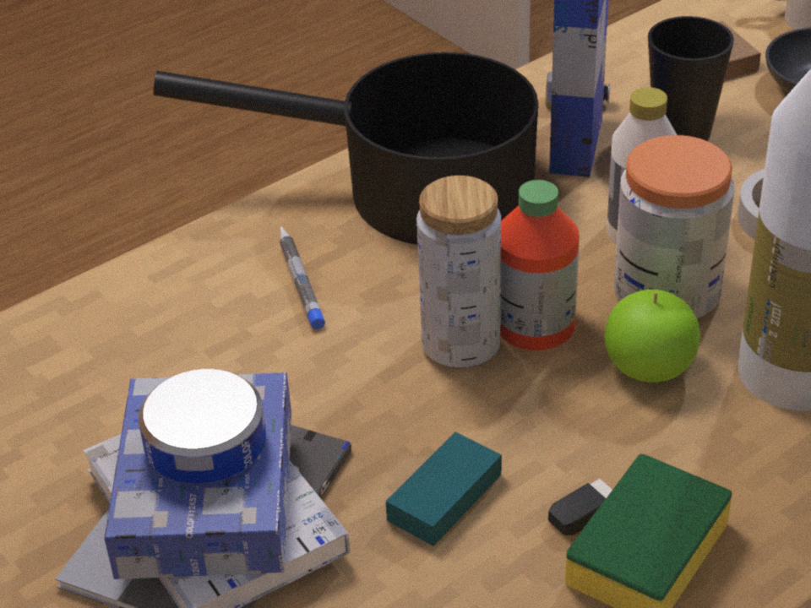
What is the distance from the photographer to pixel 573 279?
124.3cm

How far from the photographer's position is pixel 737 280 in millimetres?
1329

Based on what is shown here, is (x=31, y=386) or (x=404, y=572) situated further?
(x=31, y=386)

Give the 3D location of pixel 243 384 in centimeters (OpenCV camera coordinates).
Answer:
(-11.2, 5.6, 109.4)

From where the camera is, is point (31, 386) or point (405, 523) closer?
point (405, 523)

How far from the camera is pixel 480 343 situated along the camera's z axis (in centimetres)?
123.9

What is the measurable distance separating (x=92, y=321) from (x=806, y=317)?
57.9 centimetres

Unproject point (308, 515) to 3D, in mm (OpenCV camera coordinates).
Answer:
(-68, 148, 1103)

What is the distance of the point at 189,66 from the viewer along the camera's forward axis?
3372mm

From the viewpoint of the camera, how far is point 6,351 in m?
1.293

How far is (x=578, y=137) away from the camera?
1423 millimetres

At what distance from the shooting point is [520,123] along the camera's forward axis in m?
1.436

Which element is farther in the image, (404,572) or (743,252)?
(743,252)

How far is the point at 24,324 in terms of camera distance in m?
1.318

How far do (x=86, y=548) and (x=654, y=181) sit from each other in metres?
0.506

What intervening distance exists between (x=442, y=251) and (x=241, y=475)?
23.3 centimetres

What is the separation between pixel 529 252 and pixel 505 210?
0.559 ft
